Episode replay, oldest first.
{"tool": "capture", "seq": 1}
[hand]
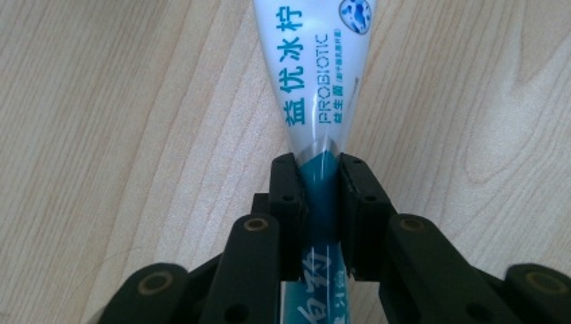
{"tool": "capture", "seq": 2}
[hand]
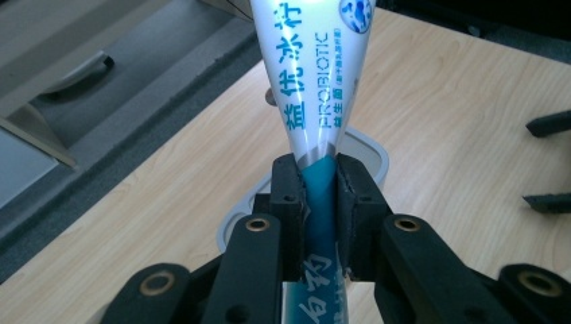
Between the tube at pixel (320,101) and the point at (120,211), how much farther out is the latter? 314mm
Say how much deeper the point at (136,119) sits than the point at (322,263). 1350mm
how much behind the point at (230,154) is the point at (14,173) 797mm
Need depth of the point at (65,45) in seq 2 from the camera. 1108mm
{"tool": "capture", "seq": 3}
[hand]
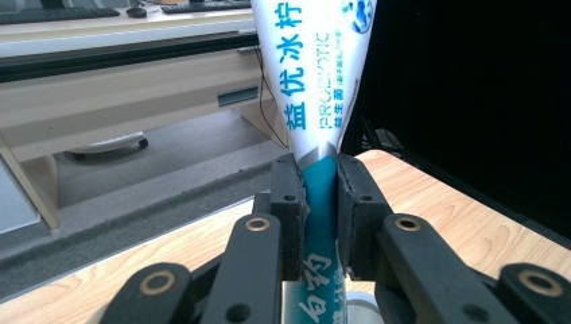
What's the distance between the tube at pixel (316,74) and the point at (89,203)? 1623mm
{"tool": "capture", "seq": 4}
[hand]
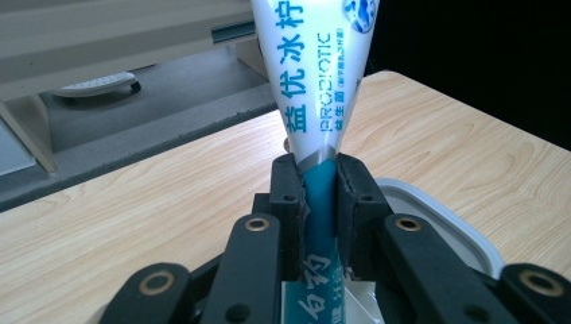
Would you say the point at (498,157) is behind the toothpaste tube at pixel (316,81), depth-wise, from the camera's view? yes
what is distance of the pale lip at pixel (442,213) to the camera 143mm
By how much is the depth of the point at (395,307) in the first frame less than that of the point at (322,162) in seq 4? 24mm
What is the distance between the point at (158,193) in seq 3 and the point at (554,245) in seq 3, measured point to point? 1454mm
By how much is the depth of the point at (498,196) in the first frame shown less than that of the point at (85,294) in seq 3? 197mm
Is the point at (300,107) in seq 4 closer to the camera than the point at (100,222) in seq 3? yes
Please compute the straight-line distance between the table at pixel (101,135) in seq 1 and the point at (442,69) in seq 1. 141mm
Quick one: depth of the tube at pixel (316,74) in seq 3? 87mm
